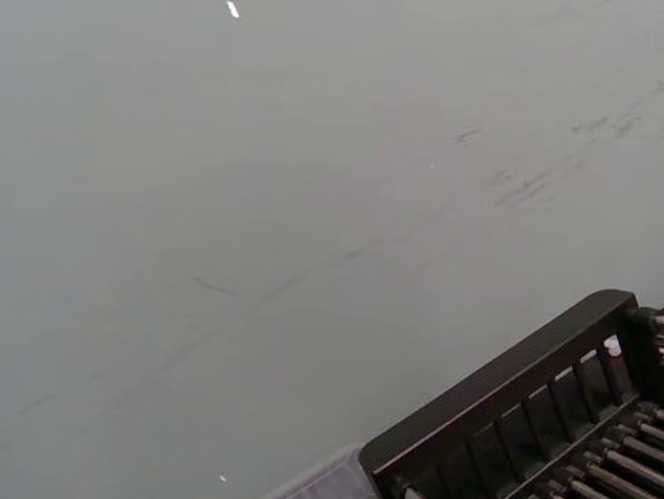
pixel (109,324) depth: 42 centimetres
pixel (623,54) depth: 48 centimetres
pixel (418,62) depth: 42 centimetres
pixel (410,318) depth: 48 centimetres
pixel (314,88) depth: 40 centimetres
pixel (644,489) depth: 33 centimetres
